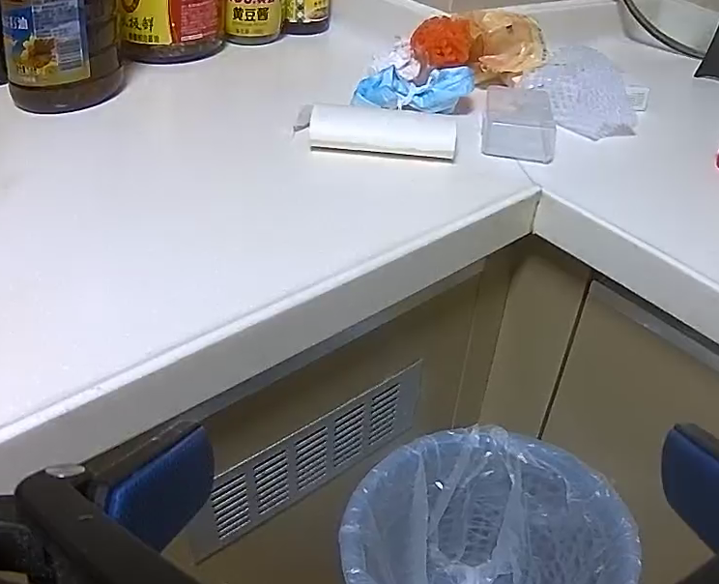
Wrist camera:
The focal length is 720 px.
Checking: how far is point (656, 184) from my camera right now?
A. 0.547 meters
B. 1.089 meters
A.

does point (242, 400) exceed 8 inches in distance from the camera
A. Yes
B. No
A.

